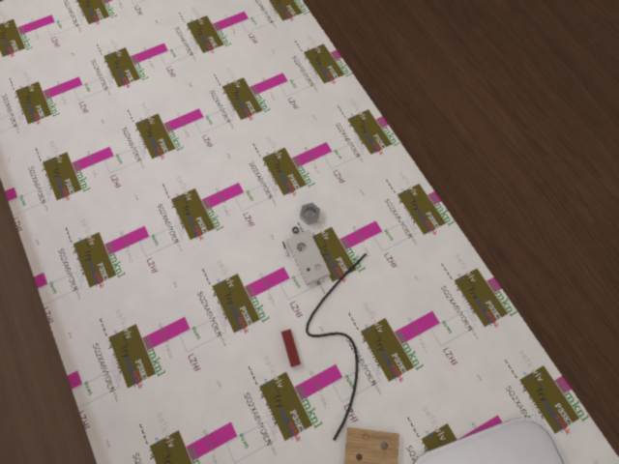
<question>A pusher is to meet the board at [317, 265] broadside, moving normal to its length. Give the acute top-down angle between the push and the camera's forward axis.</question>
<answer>66 deg</answer>
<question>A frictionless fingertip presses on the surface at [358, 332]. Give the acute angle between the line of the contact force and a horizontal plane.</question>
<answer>90 deg</answer>
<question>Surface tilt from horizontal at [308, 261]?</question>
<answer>0 deg</answer>
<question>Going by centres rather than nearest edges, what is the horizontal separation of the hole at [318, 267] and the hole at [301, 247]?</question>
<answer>0.06 m</answer>
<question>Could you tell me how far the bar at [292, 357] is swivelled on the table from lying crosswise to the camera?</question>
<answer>73 deg</answer>
